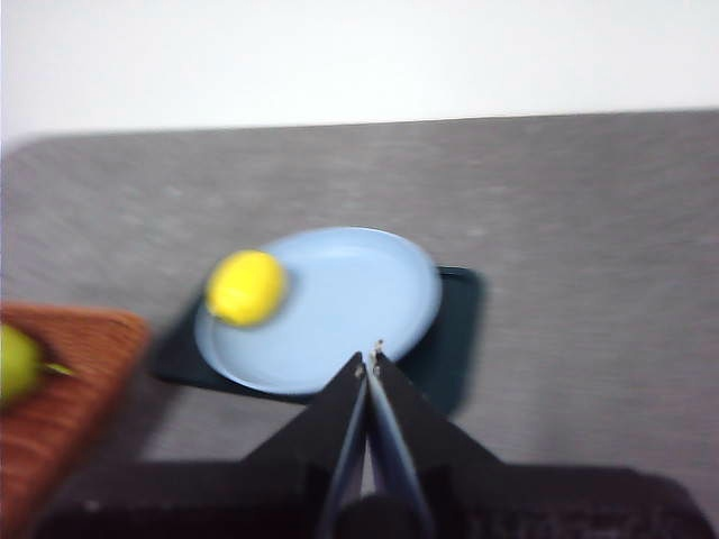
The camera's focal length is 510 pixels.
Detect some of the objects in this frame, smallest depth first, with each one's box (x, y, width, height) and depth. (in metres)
brown tray: [0, 303, 149, 236]; 0.383 m
green fruit: [0, 325, 43, 84]; 0.391 m
dark green tray: [149, 267, 335, 146]; 0.392 m
yellow lemon: [206, 250, 80, 76]; 0.419 m
light blue plate: [195, 228, 247, 166]; 0.464 m

